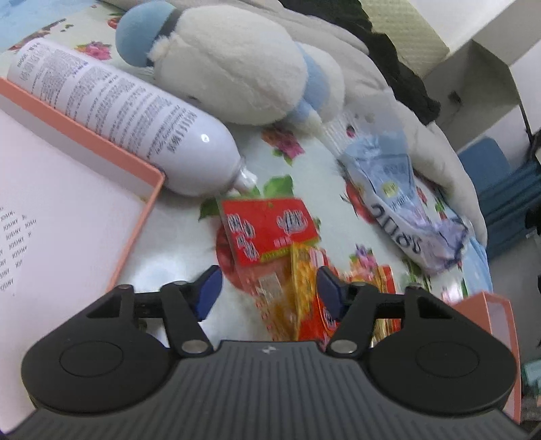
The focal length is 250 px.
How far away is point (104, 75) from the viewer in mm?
123

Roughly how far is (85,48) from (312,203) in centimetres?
32.1

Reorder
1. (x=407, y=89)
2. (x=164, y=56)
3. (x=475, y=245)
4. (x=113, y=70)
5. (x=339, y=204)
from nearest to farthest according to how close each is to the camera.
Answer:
(x=113, y=70) → (x=164, y=56) → (x=339, y=204) → (x=407, y=89) → (x=475, y=245)

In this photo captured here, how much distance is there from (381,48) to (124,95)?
0.675 metres

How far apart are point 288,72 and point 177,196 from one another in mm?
131

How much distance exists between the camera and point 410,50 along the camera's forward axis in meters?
1.283

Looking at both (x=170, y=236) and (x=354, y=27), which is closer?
(x=170, y=236)

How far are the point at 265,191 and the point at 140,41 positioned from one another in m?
0.175

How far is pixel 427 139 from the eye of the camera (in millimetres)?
506

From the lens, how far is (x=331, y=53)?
33.2 centimetres

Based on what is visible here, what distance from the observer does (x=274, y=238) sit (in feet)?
0.665

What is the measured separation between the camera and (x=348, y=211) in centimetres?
29.4

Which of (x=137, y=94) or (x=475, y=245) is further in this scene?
(x=475, y=245)

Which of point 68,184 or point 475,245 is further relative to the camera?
point 475,245

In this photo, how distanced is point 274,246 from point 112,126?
146mm

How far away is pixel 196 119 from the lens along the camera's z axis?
149 mm

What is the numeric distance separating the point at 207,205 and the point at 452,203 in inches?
28.05

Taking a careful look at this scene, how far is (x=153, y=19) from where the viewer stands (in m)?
0.140

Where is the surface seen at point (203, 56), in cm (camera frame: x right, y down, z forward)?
(-4.7, -10.9, 14.9)

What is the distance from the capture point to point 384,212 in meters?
0.300

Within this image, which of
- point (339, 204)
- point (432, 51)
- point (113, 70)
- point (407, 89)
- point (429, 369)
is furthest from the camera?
point (432, 51)

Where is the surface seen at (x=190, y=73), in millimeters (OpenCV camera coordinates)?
(-58, -99, 155)

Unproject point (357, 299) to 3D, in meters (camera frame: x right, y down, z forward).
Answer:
(0.033, 0.032, 0.088)
